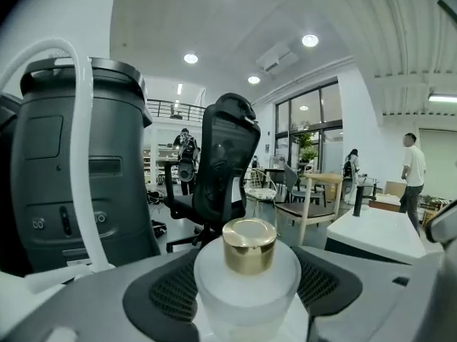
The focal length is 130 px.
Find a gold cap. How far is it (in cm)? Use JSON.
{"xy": [247, 238], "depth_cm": 6.3}
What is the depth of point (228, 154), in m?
0.717
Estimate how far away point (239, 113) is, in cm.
66.9
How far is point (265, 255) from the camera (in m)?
0.062
